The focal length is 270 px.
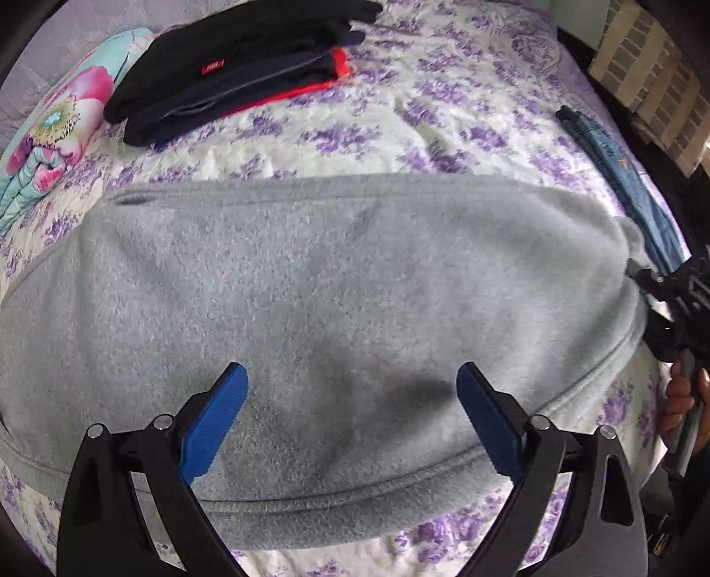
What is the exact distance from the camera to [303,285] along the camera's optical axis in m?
0.14

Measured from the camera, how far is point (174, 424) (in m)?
0.06

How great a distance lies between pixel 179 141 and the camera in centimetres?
20.6

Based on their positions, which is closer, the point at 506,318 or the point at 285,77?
the point at 506,318

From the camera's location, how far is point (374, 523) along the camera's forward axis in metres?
0.09

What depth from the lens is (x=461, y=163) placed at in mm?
200

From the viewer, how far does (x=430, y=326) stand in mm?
135

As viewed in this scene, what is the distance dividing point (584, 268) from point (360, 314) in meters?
0.17

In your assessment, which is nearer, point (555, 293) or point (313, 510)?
point (313, 510)

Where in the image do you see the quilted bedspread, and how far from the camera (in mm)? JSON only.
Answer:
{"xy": [444, 116], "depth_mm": 228}

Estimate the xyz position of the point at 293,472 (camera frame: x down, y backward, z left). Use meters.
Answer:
(0.085, -0.106, 0.027)

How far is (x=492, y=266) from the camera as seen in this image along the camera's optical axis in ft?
0.48

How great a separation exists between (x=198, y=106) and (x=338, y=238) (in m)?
0.22

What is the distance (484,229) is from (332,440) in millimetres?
148

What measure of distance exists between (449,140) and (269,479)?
285mm

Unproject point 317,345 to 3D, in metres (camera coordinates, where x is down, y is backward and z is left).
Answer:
(0.026, -0.129, 0.016)

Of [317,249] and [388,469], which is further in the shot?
[317,249]

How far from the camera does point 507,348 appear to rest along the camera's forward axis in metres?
0.13
